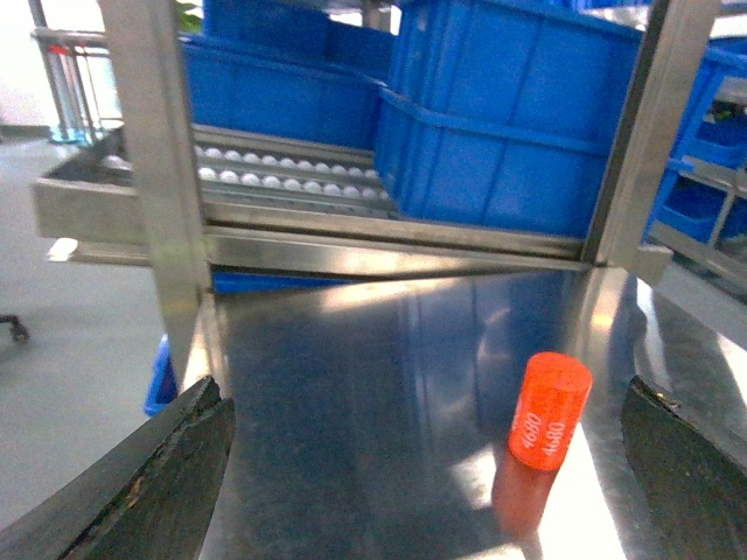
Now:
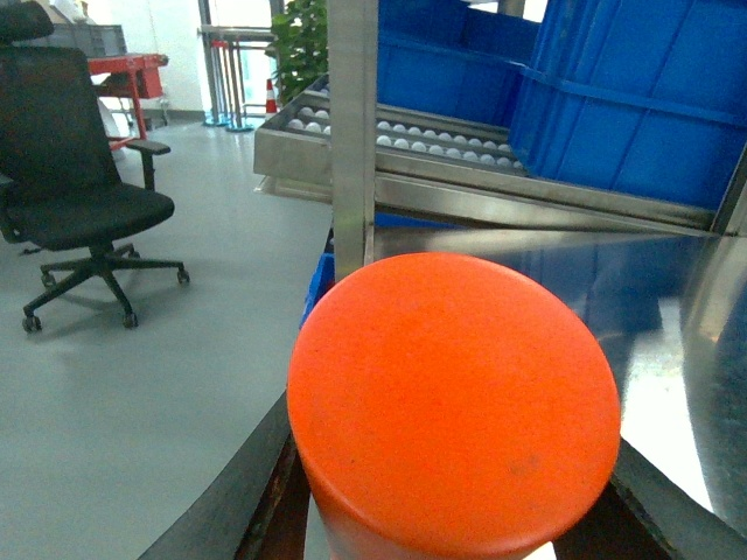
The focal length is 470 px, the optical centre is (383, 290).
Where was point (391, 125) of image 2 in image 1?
[242, 155]
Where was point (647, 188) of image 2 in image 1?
[517, 220]
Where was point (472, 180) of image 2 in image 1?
[328, 226]
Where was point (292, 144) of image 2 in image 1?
[89, 197]
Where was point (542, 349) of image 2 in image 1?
moved
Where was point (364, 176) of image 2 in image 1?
[189, 236]
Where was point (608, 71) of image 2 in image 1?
[466, 99]
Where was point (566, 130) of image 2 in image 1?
[428, 163]
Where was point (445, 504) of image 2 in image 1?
out of view
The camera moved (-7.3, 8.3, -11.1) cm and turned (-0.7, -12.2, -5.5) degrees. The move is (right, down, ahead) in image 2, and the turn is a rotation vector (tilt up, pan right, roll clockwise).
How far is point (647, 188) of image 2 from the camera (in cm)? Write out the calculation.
Match in image 1: (517, 220)
Lens distortion: small
With the camera's turn undone = (517, 220) rotated by (0.7, 12.2, 5.5) degrees = (642, 227)
Parallax in y = 227 - 188 = 39 px
Pixels from centre = 227 - 290 = -63 px
Depth = (focal length * move down - pixels from centre * move ahead) / parallax = (470 * 8.3 - (-63) * (-11.1)) / 39 = (3901 - 699.3) / 39 = 3201.7 / 39 = 82.1 cm
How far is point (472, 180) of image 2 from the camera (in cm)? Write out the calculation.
Match in image 1: (328, 226)
Lens distortion: small
With the camera's turn undone = (328, 226) rotated by (0.7, 12.2, 5.5) degrees = (435, 220)
Parallax in y = 220 - 180 = 40 px
Pixels from centre = 220 - 290 = -70 px
Depth = (focal length * move down - pixels from centre * move ahead) / parallax = (470 * 8.3 - (-70) * (-11.1)) / 40 = (3901 - 777) / 40 = 3124 / 40 = 78.1 cm
